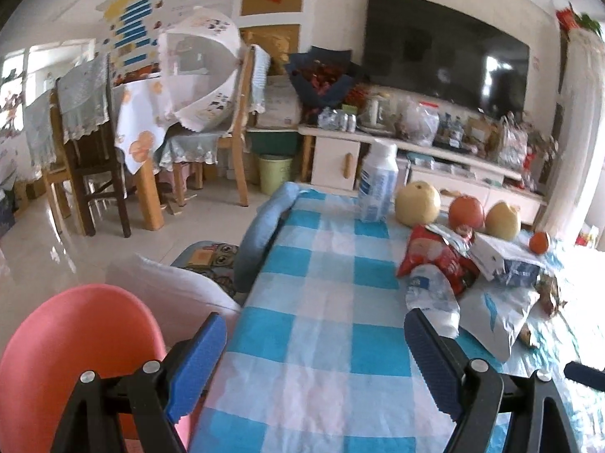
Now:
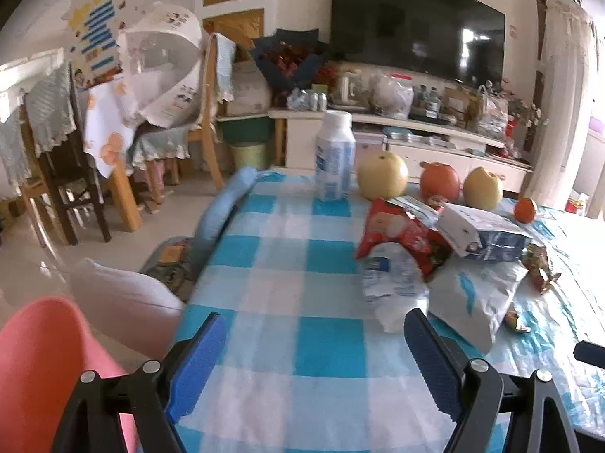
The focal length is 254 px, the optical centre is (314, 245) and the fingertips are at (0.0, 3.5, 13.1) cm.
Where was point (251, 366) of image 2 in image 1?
[311, 364]
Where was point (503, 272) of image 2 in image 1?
[520, 295]
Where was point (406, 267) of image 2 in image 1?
[441, 287]
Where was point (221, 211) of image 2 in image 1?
[272, 222]
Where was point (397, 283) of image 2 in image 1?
[434, 299]
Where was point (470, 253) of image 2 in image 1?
[496, 277]
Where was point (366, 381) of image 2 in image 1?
[410, 379]
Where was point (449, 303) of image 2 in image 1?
[476, 319]
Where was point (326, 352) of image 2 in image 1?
[377, 355]
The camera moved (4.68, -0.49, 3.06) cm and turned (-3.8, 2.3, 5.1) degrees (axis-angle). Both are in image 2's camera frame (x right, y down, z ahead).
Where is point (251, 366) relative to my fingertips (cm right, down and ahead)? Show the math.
Match in image 1: (311, 364)
Lens distortion: too large to triangulate
Estimated depth ≈ 17.4 cm
Right of the camera ≈ -4.8 cm
Down from the camera ≈ 9.2 cm
From the fingertips = (right, down, depth) - fingertips = (-4.8, 9.2, 17.4) - (0.0, 3.5, 13.1) = (-4.8, 5.7, 4.3) cm
Between the fingers? no
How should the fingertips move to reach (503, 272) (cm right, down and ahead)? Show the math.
Match in image 1: (520, 295)
Lens distortion: too large to triangulate
Estimated depth ≈ 21.7 cm
Right of the camera ≈ 20.4 cm
Down from the camera ≈ 2.8 cm
From the fingertips = (right, down, depth) - fingertips = (20.4, 2.8, 21.7) - (0.0, 3.5, 13.1) = (20.4, -0.7, 8.6) cm
Between the fingers? no
